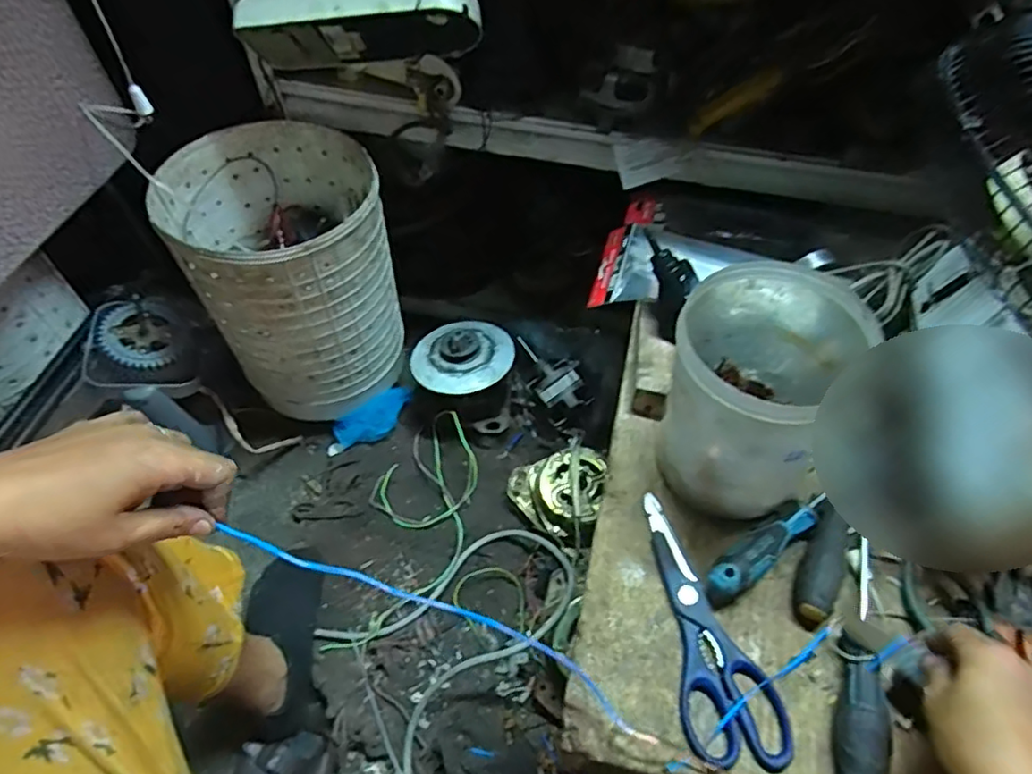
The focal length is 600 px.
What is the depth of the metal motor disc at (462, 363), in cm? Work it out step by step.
Endpoints: (410, 358), (514, 358)
Actual span: about 15.6 cm
Span in pixels = 514 - 410 = 104 px
Distance from the camera = focal length * actual span / span in pixels = 600 * 15.6 / 104 = 90.0 cm
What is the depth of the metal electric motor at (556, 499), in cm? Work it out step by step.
Endpoints: (570, 446), (570, 554)
Actual span: about 15.0 cm
Span in pixels = 554 - 446 = 108 px
Distance from the camera = focal length * actual span / span in pixels = 600 * 15.0 / 108 = 83.3 cm
